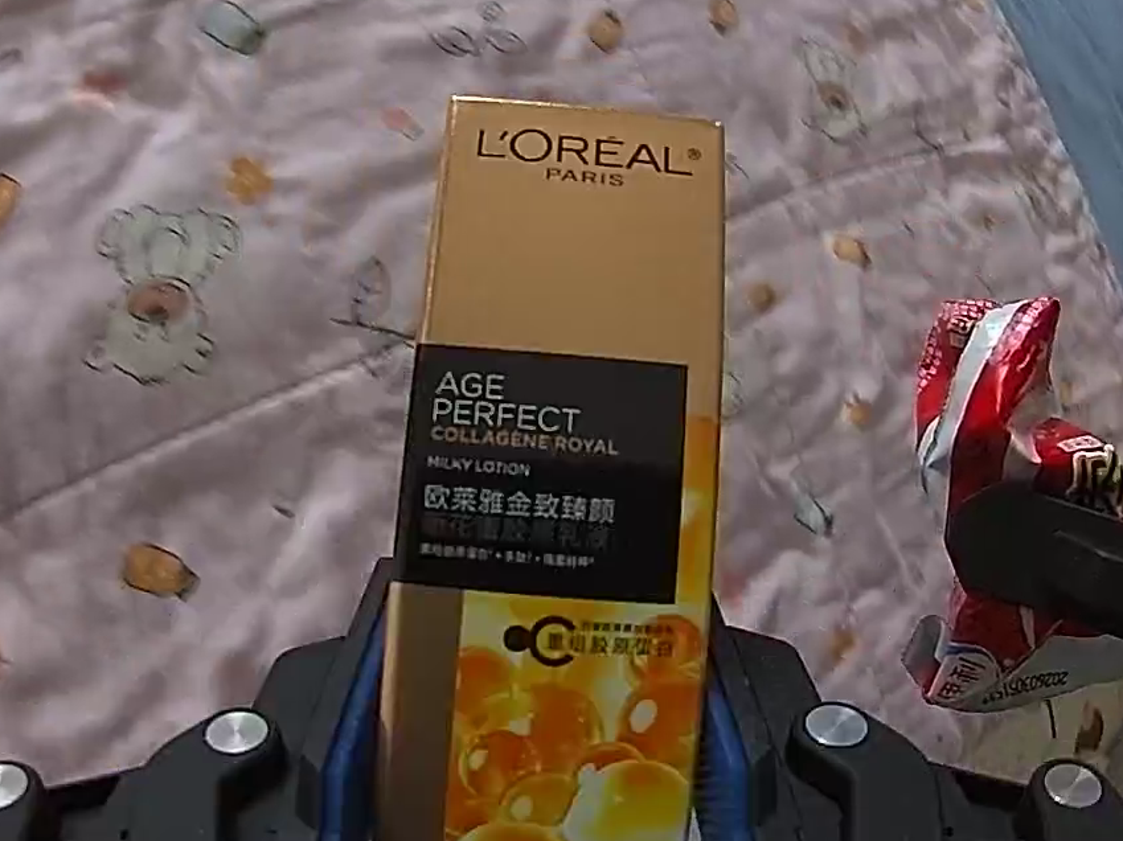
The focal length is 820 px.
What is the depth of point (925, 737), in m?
0.336
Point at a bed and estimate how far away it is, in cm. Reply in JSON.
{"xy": [28, 50], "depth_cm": 22.6}
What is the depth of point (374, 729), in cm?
8.5
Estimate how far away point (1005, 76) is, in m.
0.445
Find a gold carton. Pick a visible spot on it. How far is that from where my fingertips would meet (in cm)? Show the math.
Where the fingertips would meet: pixel (532, 589), depth ≈ 13.1 cm
Gold carton: pixel (572, 500), depth ≈ 8.8 cm
Ahead = object depth - fingertip depth = 8.8 - 13.1 = -4.3 cm
Right of the fingertips ≈ 0.4 cm
Down from the fingertips ≈ -2.1 cm
Distance = √(ahead² + right² + down²) = √((-4.3)² + 0.4² + (-2.1)²) = 4.8 cm
